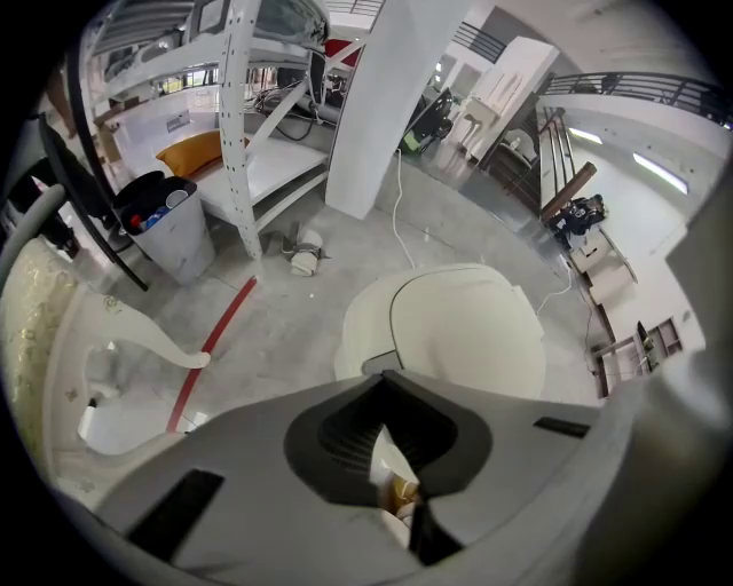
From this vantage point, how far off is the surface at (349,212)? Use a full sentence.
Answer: Relative to the camera, the surface at (349,212) sits at a depth of 75.6 centimeters.
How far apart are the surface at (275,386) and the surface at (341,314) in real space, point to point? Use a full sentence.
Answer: Going straight from the surface at (275,386) to the surface at (341,314) covers 26.7 centimeters.
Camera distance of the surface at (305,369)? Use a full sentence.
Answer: From the lens, the surface at (305,369) is about 39.9 centimeters away.
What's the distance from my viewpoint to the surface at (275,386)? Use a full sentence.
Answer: The range from the camera to the surface at (275,386) is 35.3 centimeters.
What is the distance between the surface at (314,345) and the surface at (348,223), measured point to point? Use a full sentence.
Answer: The estimated distance from the surface at (348,223) to the surface at (314,345) is 52.9 centimeters.
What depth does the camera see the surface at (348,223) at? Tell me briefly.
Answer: The scene depth at the surface at (348,223) is 72.9 centimeters.
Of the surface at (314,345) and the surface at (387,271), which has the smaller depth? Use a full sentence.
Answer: Comparing how far the surface at (314,345) and the surface at (387,271) are from the camera, the nearer is the surface at (314,345).
